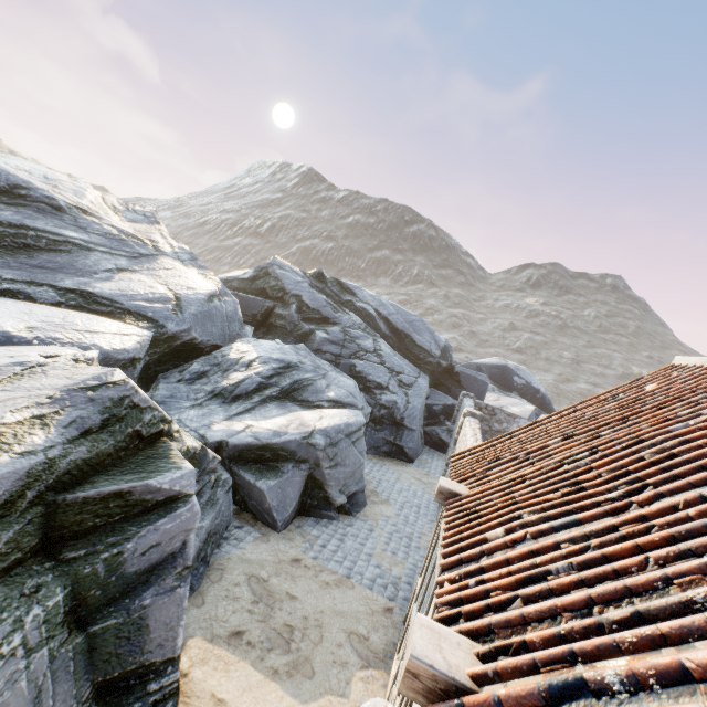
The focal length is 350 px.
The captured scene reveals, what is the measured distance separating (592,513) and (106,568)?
473 centimetres

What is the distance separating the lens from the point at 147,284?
35.8 feet

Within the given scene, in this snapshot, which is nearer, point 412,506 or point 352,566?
point 352,566

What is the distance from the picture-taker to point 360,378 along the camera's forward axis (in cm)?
1581

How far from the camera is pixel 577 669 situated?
6.19ft

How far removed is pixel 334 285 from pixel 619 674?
2035 centimetres

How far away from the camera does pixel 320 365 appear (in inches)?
527

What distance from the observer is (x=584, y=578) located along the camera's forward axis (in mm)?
2414

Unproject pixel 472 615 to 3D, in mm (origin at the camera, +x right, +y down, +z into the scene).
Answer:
(873, 1929, 2600)

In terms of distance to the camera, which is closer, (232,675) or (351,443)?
(232,675)

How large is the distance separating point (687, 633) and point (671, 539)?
812mm

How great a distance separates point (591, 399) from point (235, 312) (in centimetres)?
1177

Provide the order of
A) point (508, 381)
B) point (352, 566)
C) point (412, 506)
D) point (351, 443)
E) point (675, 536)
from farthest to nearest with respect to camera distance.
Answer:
point (508, 381) → point (412, 506) → point (351, 443) → point (352, 566) → point (675, 536)

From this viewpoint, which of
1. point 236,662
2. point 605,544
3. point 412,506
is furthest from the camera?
point 412,506

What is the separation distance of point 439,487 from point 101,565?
4.01 metres

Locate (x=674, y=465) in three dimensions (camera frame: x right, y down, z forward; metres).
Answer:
(2.92, 1.02, 3.22)

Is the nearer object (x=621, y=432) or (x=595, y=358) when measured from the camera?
(x=621, y=432)

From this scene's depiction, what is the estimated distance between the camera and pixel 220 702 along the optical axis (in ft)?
14.4

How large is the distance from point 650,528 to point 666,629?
993 millimetres

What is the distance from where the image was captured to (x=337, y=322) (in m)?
18.0

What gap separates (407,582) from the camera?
24.9 ft

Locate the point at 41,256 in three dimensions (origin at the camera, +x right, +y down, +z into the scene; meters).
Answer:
(-8.57, -2.66, 9.71)

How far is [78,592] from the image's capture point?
3.48 meters
